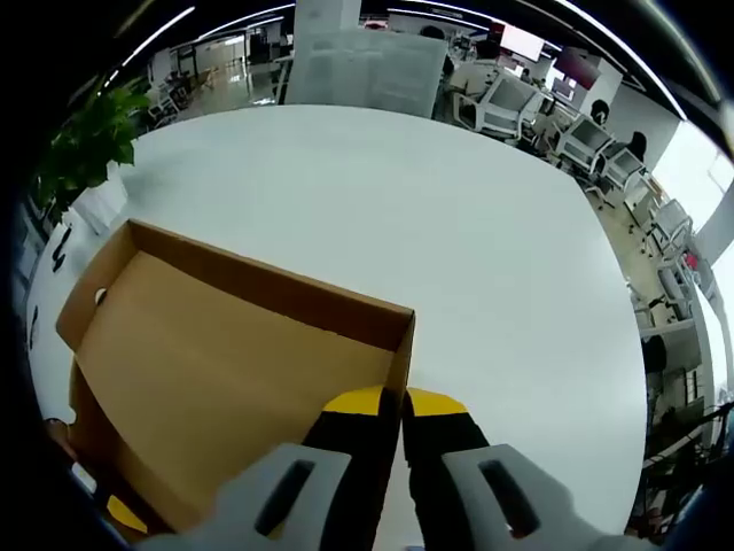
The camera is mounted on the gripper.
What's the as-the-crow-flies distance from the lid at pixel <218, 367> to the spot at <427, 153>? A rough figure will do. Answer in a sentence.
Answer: The straight-line distance between the lid at pixel <218, 367> and the spot at <427, 153> is 0.46 metres.
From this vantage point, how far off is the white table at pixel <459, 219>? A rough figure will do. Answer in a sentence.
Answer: The distance between the lens and the white table at pixel <459, 219> is 0.32 metres.
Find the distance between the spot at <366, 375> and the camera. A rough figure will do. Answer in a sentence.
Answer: Seen from the camera, the spot at <366, 375> lies at a depth of 0.14 metres.
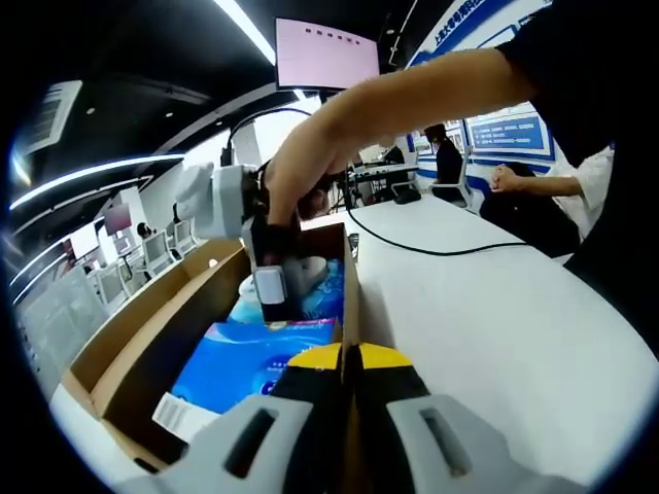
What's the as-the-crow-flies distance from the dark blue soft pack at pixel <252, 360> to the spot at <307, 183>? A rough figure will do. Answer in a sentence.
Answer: The straight-line distance between the dark blue soft pack at pixel <252, 360> and the spot at <307, 183> is 0.14 metres.
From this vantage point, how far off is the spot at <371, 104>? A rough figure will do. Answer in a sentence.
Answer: The distance between the lens and the spot at <371, 104> is 0.13 metres.
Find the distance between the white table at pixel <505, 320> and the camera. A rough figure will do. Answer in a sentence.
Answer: Seen from the camera, the white table at pixel <505, 320> lies at a depth of 0.17 metres.
